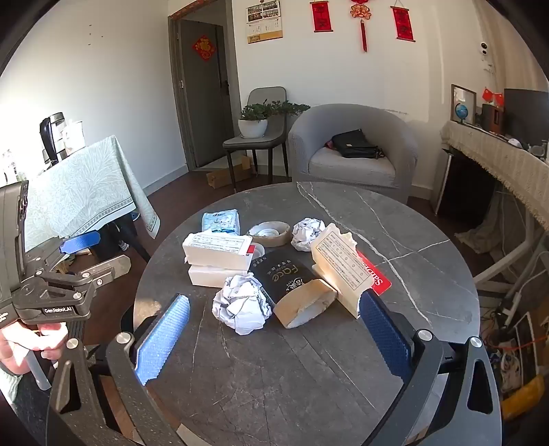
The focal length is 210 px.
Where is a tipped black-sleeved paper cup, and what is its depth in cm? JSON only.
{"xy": [295, 292], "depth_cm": 18.5}
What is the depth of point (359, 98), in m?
1.235
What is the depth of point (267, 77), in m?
1.397
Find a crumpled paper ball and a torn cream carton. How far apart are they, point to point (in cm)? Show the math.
Crumpled paper ball: at (242, 304), depth ~ 18.0 cm
Torn cream carton: at (343, 264), depth ~ 17.1 cm
Offset in the image plane ~ 9.5 cm
Depth offset = 18.0 - 17.1 = 0.9 cm
Straight-line distance = sqrt(offset in the image plane**2 + depth offset**2) = sqrt(9.5**2 + 0.9**2) = 9.5 cm
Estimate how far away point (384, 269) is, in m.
0.237
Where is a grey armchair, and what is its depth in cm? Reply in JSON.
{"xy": [350, 167], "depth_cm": 100.2}
